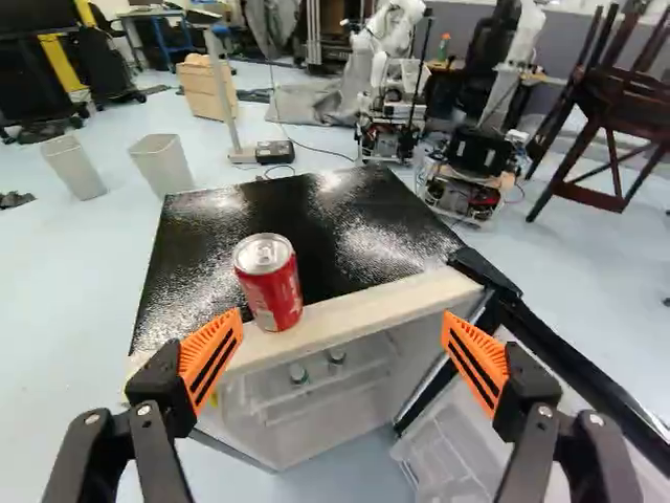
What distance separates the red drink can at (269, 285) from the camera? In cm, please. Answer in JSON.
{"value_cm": 23.1}

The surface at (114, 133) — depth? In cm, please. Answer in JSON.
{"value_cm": 279.7}

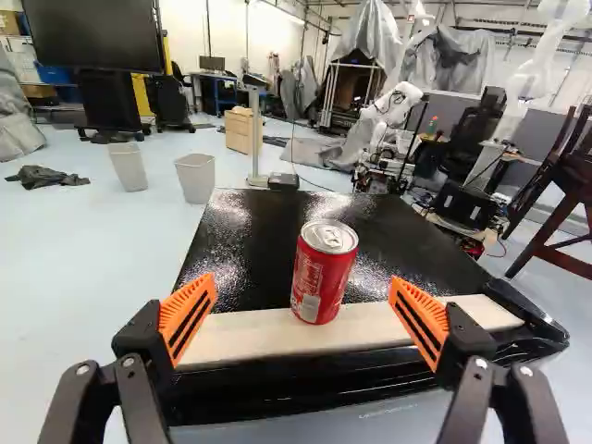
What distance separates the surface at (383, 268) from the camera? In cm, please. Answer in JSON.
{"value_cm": 33.8}

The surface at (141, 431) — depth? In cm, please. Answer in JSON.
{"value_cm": 7.5}

